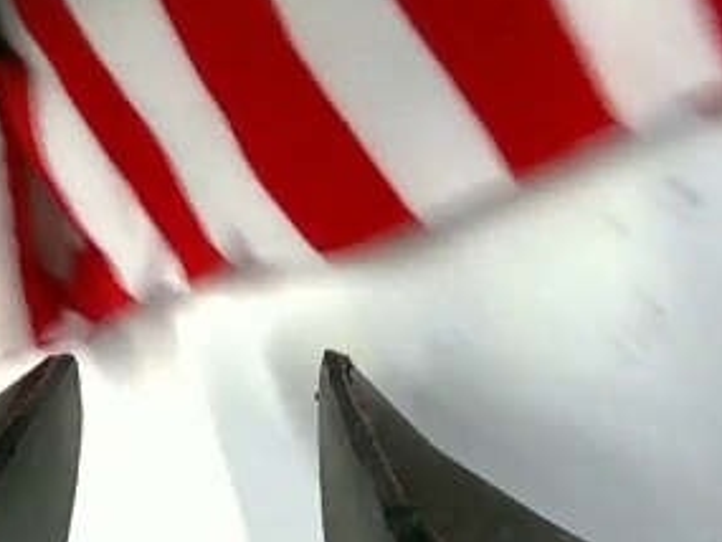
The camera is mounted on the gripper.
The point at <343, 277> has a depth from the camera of 16.3 cm.
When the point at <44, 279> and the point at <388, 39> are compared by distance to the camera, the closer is the point at <388, 39>.
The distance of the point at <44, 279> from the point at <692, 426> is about 10.9 cm.
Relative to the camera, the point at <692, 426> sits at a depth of 14.4 cm.
